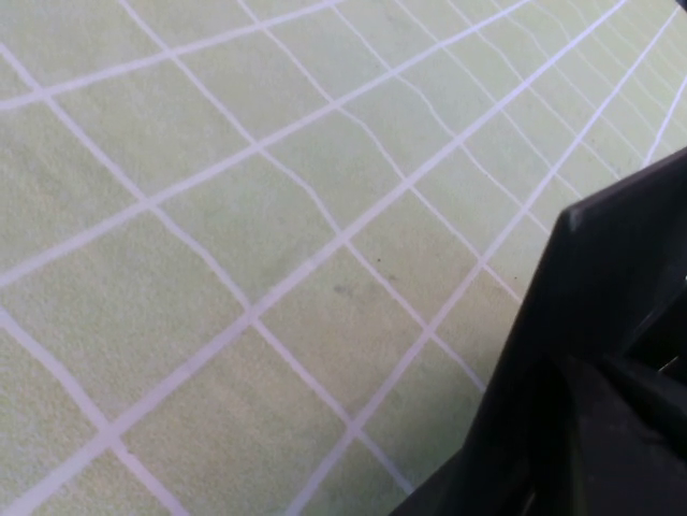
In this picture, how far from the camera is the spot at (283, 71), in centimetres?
23.4 centimetres
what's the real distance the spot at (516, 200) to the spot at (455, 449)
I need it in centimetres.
12.8 centimetres
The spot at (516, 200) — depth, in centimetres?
27.4 centimetres
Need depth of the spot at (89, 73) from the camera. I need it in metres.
0.186 metres
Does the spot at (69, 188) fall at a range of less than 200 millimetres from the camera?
yes
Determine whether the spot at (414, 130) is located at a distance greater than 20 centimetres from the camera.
yes
